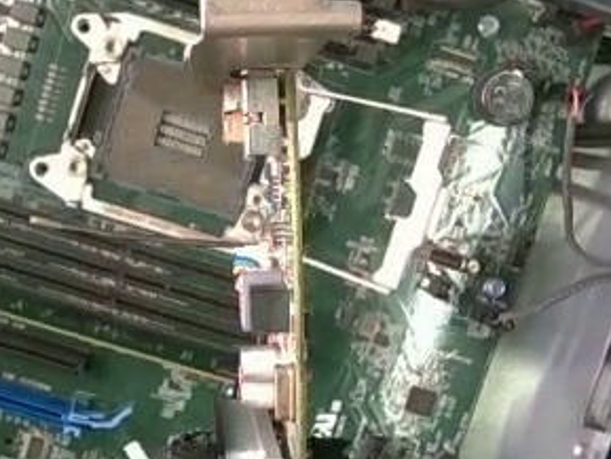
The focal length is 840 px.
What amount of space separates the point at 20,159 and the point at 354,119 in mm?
128

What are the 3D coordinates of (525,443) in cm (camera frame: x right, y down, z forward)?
(9.1, 8.9, 36.0)

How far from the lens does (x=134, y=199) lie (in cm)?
31.2

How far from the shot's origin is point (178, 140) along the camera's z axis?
31.2cm

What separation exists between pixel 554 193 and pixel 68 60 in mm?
194

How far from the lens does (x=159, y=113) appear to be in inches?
12.16

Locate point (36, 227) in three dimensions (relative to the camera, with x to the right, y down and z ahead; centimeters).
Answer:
(-10.2, -0.1, 30.7)

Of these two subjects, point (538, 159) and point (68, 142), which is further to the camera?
point (538, 159)

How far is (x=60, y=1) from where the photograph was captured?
0.301 m

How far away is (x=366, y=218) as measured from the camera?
0.326 meters

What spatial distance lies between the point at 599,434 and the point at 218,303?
6.74 inches

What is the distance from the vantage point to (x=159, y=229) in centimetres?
31.4

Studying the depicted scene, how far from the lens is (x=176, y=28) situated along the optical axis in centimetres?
30.8

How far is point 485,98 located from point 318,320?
105 millimetres

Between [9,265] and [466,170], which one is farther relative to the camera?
[466,170]

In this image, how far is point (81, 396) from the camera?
1.038ft

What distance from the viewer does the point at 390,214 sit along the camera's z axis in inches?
12.89

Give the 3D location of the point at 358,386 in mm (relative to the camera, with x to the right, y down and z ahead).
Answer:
(20, 61, 333)

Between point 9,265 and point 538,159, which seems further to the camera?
point 538,159

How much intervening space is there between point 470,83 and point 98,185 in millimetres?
147

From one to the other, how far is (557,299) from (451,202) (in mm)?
63
